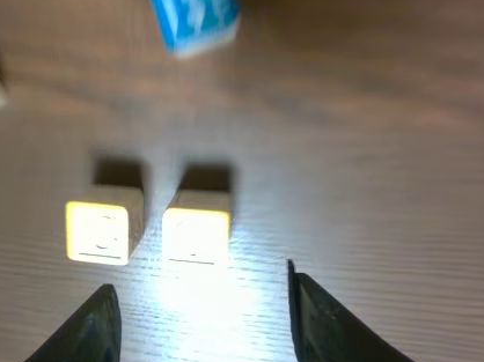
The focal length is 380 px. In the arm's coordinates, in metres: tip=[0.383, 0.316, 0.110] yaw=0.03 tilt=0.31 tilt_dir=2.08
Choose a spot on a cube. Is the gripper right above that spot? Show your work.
Cube: pixel (197, 216)
Spot straight below the gripper: (221, 225)
Gap right in the picture ~ -0.011 m
Gap up in the picture ~ 0.003 m
Picture right, in the arm's axes = (cos(yaw), sin(yaw)) = (cos(0.03), sin(0.03)) = (1.000, 0.030)
Picture up, in the arm's axes = (-sin(yaw), cos(yaw)) = (-0.030, 1.000)
Move = gap right * picture right + gap up * picture up = -0.011 * (1.000, 0.030) + 0.003 * (-0.030, 1.000) = (-0.011, 0.003) m
Goal = tip + move = (0.383, 0.316) + (-0.011, 0.003) = (0.372, 0.319) m
Distance to move = sqrt((-0.011)**2 + 0.003**2) = 0.011 m
Lined up (within 0.02 m)? 0.011 < 0.02, so yes
